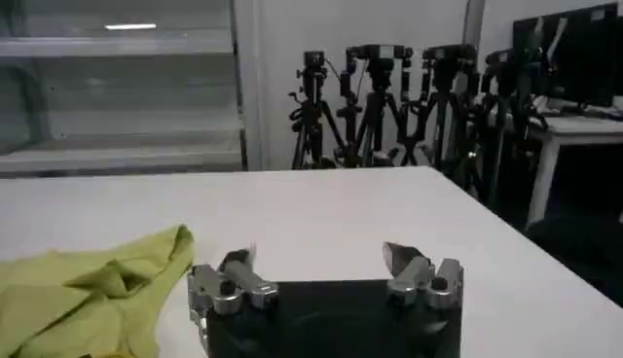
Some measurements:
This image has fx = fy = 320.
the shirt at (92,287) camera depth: 33.2 centimetres
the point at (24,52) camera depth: 99.3 centimetres
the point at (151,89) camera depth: 139.6 centimetres
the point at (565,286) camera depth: 33.4 centimetres
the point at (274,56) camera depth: 159.8 centimetres
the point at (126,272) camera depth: 35.6 centimetres
